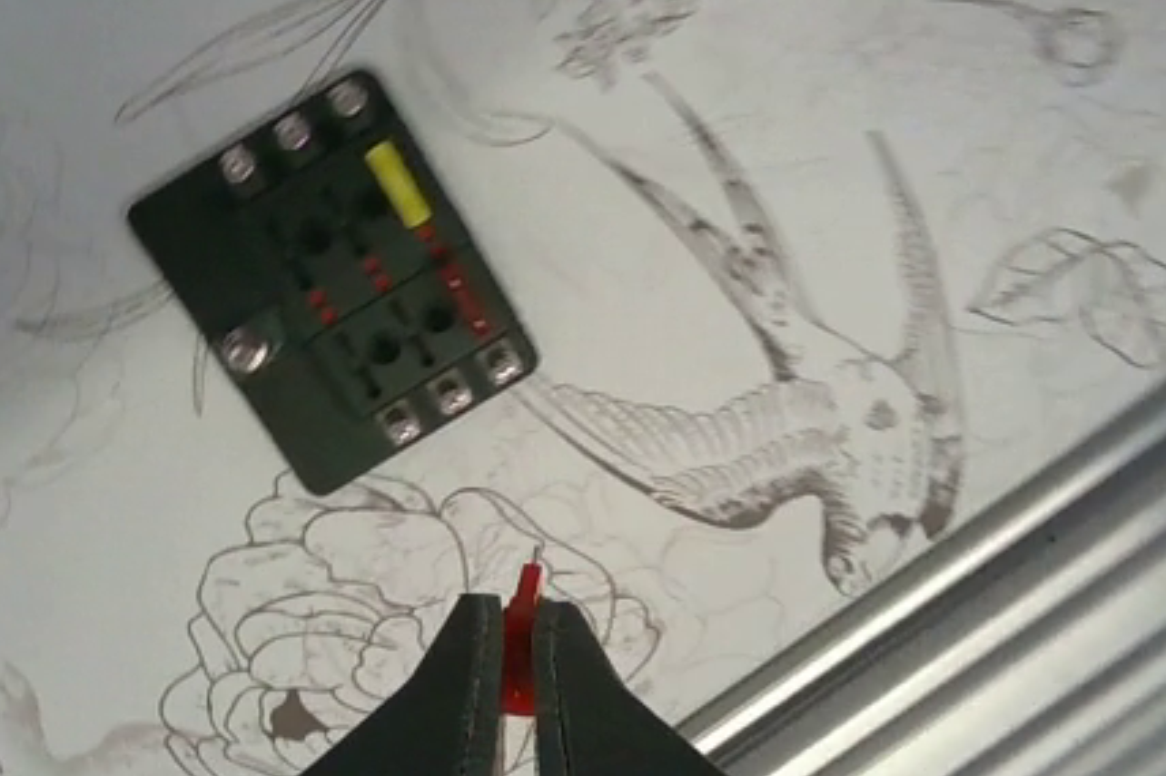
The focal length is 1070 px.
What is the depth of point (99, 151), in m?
0.253
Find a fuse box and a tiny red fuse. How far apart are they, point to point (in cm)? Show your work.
Fuse box: pixel (339, 279), depth: about 25.1 cm
Tiny red fuse: pixel (524, 638), depth: about 12.8 cm
Gap in the image plane: about 8.1 cm
Depth gap = 25.1 - 12.8 = 12.3 cm
Distance = sqrt(gap in the image plane^2 + depth gap^2) = sqrt(8.1^2 + 12.3^2) = 14.7 cm
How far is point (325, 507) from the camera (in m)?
0.284
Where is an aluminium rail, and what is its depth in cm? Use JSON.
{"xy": [1080, 543], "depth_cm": 32.1}
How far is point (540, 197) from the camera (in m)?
0.271
